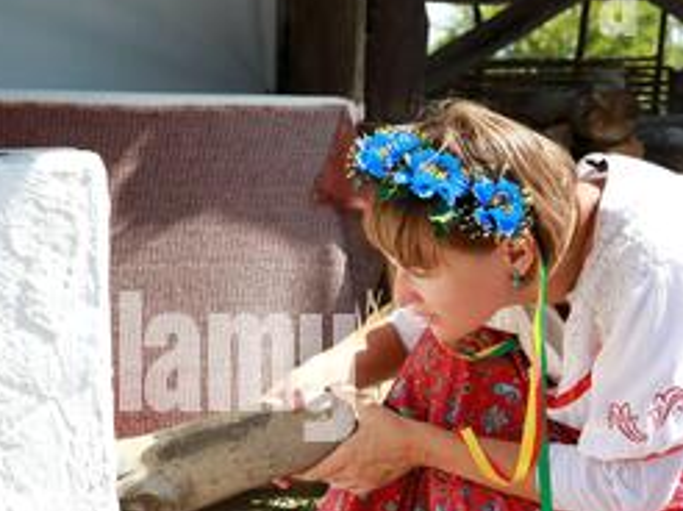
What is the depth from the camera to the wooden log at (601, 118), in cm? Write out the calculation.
Edge pixels: (572, 118), (638, 118)
True size across the view ~ 25.8 cm
Size in the image = 638 - 572 = 66 px
Focal length ~ 1560 px
Depth = focal length * true size / size in the image = 1560 * 25.8 / 66 = 609.8 cm
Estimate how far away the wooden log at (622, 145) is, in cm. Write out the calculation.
Edge pixels: (601, 144), (645, 151)
True size across the view ~ 17.6 cm
Size in the image = sqrt((645 - 601)**2 + (151 - 144)**2) = 45 px
Depth = focal length * true size / size in the image = 1560 * 17.6 / 45 = 610.1 cm
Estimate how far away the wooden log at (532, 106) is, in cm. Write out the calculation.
Edge pixels: (485, 103), (580, 96)
True size across the view ~ 39.4 cm
Size in the image = sqrt((580 - 485)**2 + (103 - 96)**2) = 95 px
Depth = focal length * true size / size in the image = 1560 * 39.4 / 95 = 647.0 cm
